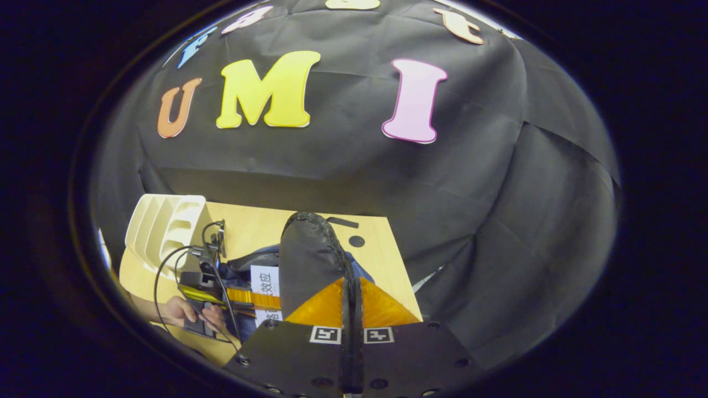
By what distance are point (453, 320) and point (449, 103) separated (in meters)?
1.116

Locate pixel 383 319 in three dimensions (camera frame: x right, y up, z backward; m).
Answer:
(0.018, -0.063, -0.082)

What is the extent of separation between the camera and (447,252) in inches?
31.70

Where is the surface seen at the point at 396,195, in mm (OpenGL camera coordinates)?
(169, 86, -636)

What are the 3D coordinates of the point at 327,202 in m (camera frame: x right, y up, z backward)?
(-0.082, 0.058, -0.665)

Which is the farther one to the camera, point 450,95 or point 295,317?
point 450,95

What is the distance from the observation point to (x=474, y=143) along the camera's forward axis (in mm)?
478

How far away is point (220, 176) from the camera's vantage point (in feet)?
1.848

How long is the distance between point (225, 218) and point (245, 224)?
0.349 feet

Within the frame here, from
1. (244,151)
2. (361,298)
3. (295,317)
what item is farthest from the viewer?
(244,151)

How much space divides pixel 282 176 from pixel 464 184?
26.01 inches

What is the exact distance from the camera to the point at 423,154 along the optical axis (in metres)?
0.522

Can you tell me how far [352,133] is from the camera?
48.5cm

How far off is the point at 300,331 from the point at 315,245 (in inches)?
4.54

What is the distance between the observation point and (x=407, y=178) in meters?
0.586

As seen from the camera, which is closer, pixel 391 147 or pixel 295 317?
pixel 295 317

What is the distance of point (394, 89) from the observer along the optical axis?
388mm

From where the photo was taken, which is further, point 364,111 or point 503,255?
point 503,255

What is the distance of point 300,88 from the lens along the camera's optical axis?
15.25 inches

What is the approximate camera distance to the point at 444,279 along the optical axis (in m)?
0.851

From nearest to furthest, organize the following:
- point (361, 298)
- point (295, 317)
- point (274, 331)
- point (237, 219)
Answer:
point (274, 331), point (295, 317), point (361, 298), point (237, 219)

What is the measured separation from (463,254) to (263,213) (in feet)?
3.081

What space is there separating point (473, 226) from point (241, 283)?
0.912 meters
